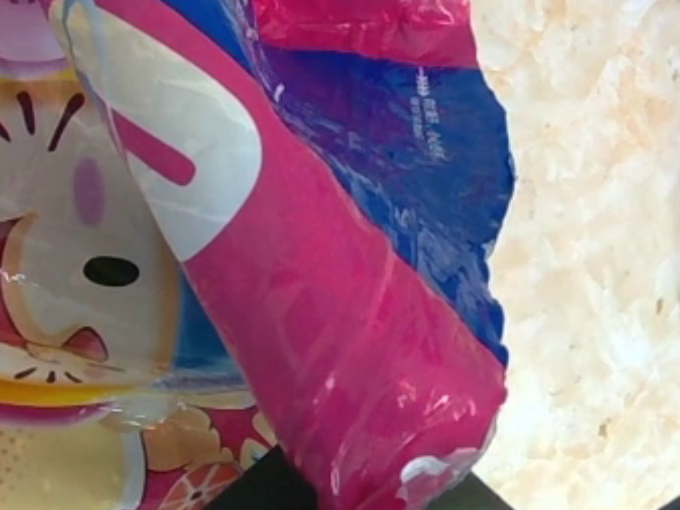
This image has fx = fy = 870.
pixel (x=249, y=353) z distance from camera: 8.7 centimeters
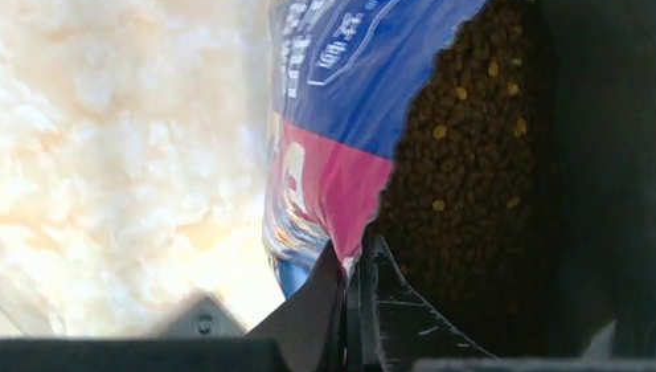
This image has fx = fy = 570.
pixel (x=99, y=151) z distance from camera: 41.4 centimeters
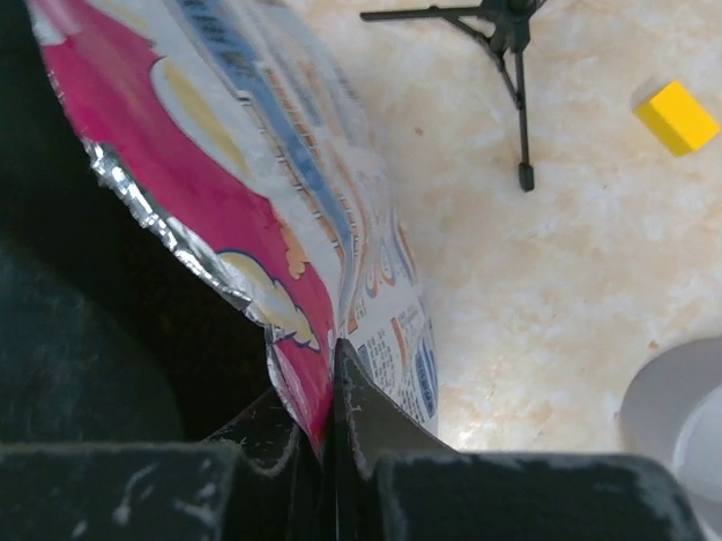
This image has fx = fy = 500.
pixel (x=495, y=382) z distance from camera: 40.5 centimeters
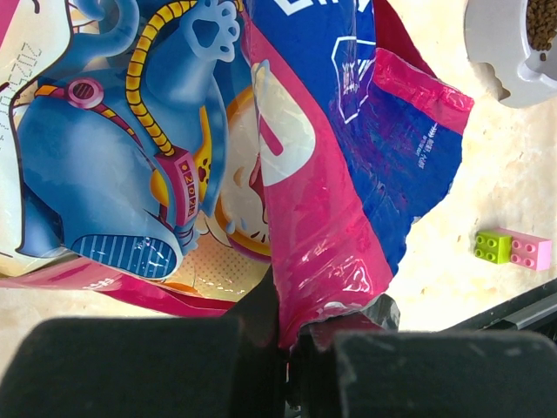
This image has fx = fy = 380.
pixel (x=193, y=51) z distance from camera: 12.2 centimeters
